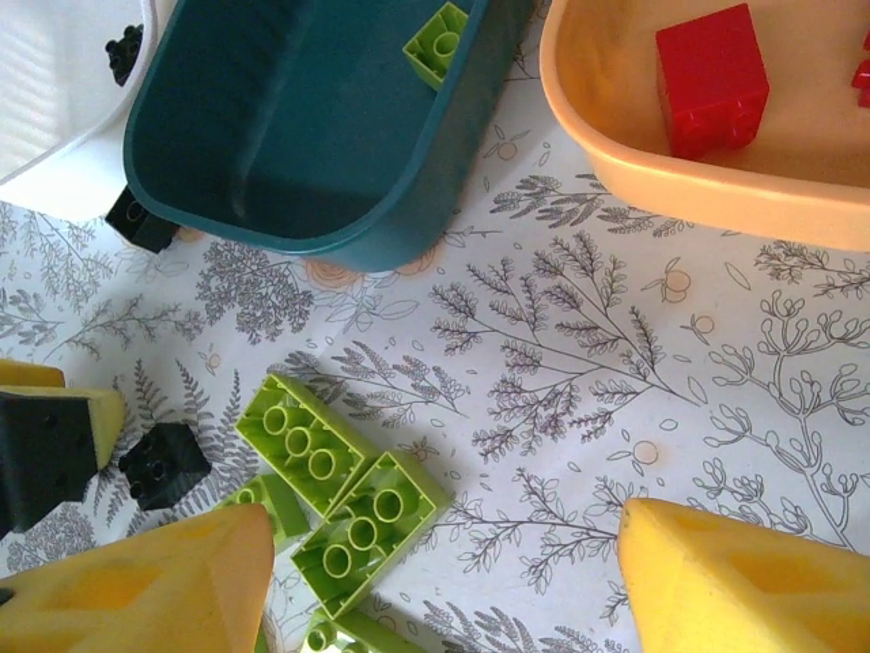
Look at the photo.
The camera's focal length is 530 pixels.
Q1. Locate the black square lego at (165, 465) first; is the lime-green brick at (385, 513) on its left or right side in the image?
A1. right

Q2. If you had to move the dark teal tray at (286, 128) by hand to line it up with the gripper, which sideways direction in the image would you move it?
A2. right

Q3. The direction from the black square lego at (165, 465) to the dark teal tray at (286, 128) in the image: down or up?
A3. up

